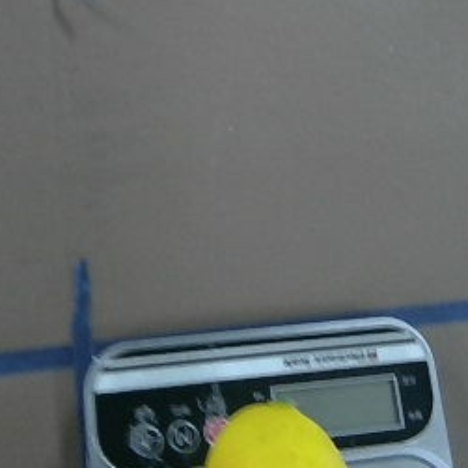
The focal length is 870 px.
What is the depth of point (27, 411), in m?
0.36
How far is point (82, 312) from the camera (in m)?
0.38
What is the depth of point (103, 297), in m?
0.38
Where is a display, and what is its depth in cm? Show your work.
Position in the image: (358, 405)
Edges: (333, 381), (339, 434)
Apparent size = √((339 - 333)² + (434 - 381)²) = 53 px
True size ≈ 2.2 cm
Depth = focal length · true size / apparent size = 870 · 2.2 / 53 = 36.1 cm
